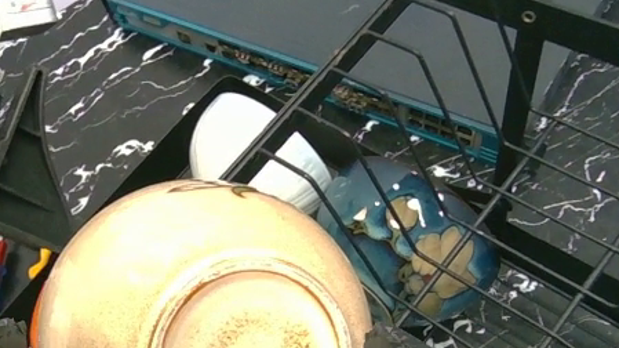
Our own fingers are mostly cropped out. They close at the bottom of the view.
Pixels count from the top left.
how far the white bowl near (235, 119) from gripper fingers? ~280 millimetres.
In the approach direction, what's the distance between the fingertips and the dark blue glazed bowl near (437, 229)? ~149 millimetres.
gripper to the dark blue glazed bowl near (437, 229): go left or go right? Right.
